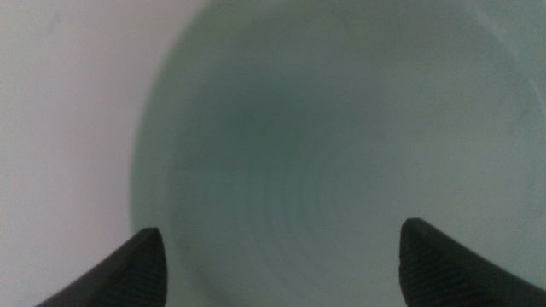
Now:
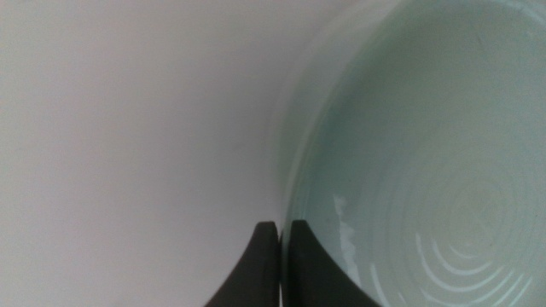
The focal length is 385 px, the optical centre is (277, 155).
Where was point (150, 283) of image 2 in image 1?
out of view
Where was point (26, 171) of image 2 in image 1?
out of view
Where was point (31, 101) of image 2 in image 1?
out of view
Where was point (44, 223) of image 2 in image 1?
out of view
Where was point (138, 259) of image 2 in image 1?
out of view
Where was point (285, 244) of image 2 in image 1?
on the gripper
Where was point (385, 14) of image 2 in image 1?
out of view
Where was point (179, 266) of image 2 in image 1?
out of view
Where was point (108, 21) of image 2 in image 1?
out of view
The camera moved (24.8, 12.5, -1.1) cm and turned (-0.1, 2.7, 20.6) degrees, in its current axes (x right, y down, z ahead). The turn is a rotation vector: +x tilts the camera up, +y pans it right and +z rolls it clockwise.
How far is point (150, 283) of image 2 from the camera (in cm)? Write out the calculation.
Same point in image 1: out of view, so can't triangulate
Estimated depth ≈ 20.9 cm
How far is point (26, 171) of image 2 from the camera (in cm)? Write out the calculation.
Same point in image 1: out of view, so can't triangulate
Estimated depth ≈ 20.1 cm
